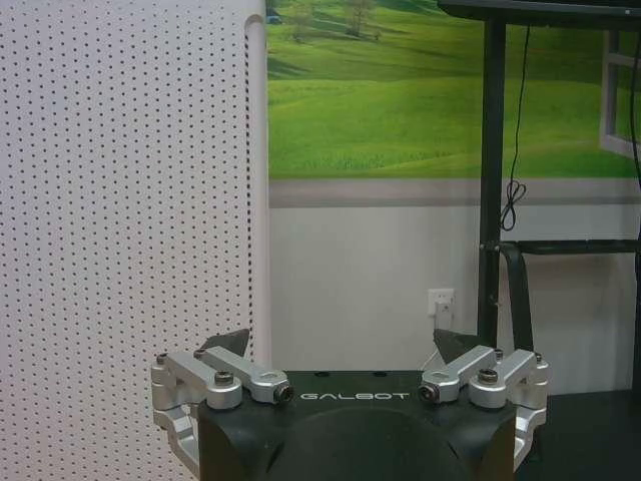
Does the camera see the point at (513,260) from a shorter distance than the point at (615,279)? yes
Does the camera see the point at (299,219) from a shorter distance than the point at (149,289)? no
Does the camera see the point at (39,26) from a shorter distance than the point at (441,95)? yes
